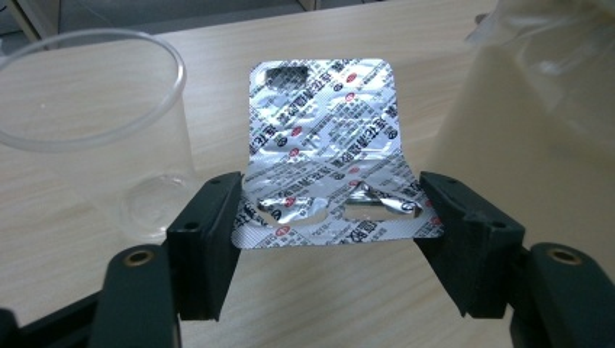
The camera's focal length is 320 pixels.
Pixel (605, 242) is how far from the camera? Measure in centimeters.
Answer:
~11.6 centimeters
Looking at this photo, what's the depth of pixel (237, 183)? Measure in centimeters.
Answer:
~8.8 centimeters
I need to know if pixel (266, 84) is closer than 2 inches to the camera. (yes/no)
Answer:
no
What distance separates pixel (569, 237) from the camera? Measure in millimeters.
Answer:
~128 millimeters
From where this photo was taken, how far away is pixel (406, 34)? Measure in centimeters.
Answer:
~34.0 centimeters
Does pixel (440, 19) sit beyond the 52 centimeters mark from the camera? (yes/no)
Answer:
no
